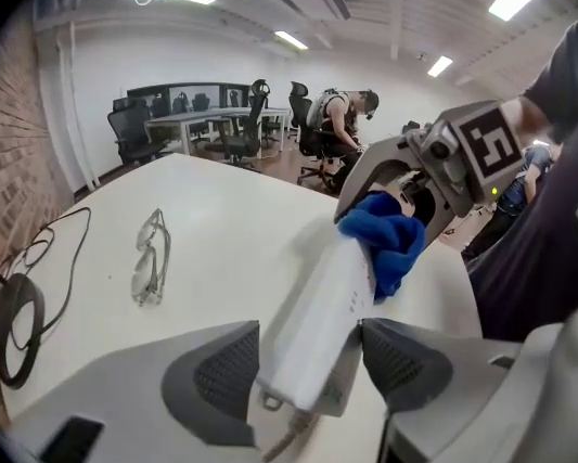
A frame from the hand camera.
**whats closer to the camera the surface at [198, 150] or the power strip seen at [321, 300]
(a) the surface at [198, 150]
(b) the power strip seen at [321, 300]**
(b) the power strip seen at [321, 300]

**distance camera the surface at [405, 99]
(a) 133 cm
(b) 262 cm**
(b) 262 cm

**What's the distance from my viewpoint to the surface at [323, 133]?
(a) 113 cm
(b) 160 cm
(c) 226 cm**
(b) 160 cm

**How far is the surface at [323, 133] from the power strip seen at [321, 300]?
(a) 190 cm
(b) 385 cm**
(a) 190 cm

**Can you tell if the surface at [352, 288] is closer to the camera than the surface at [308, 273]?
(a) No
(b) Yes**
(b) Yes

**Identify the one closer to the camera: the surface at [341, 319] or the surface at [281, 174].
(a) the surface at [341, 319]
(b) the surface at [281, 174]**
(a) the surface at [341, 319]

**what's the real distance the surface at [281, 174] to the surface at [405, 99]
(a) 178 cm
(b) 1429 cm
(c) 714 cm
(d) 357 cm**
(d) 357 cm

